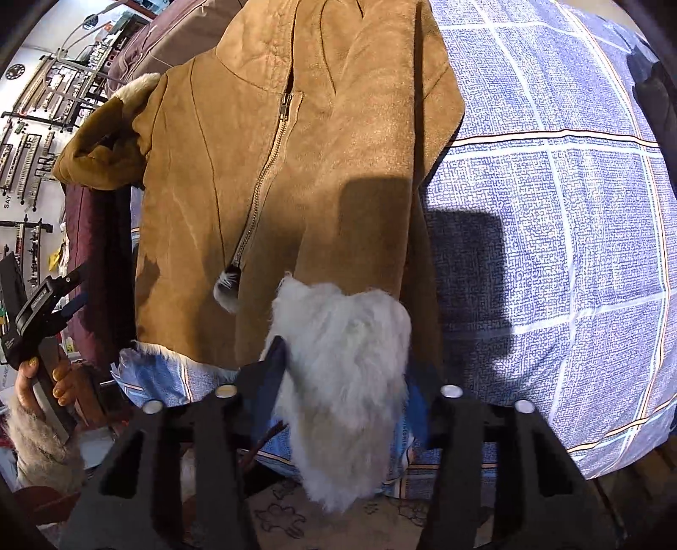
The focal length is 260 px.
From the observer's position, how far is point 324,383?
9.9 cm

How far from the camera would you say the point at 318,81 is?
0.178 metres

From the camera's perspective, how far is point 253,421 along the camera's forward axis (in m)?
0.066

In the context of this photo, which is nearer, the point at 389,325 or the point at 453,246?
the point at 389,325

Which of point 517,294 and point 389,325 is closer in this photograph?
point 389,325

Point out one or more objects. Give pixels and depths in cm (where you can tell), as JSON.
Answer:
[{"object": "blue checked sheet", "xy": [550, 211], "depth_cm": 16.0}, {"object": "jacket", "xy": [271, 169]}]

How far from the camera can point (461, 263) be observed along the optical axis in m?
0.192

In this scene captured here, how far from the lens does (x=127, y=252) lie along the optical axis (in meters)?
0.369

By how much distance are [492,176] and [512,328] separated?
0.416ft

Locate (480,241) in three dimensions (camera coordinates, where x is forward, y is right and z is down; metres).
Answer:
(0.186, 0.114, -0.026)

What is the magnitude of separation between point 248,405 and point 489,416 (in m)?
0.077

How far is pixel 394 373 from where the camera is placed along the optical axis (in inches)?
3.80

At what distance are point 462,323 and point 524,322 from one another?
0.055 metres

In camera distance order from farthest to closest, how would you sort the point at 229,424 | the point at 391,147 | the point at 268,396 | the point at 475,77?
the point at 475,77 > the point at 391,147 > the point at 268,396 > the point at 229,424

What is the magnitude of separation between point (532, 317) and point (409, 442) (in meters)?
0.154

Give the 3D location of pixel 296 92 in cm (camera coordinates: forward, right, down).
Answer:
(18.9, -3.7, -16.2)

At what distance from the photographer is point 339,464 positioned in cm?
8.9

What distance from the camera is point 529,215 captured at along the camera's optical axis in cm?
16.8
